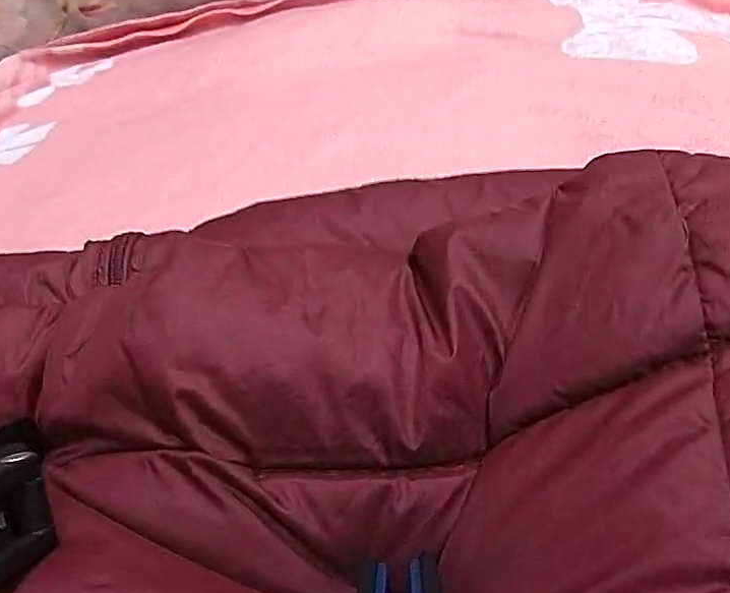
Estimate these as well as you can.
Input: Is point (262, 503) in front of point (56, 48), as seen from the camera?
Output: yes
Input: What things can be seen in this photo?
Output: A puffy maroon quilted item, a pink cloth with white patterns, blue-and-black gripper tips, and a black object at the left edge
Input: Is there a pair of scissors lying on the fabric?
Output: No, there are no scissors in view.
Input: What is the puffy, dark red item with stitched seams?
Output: A quilted, padded garment, likely a jacket
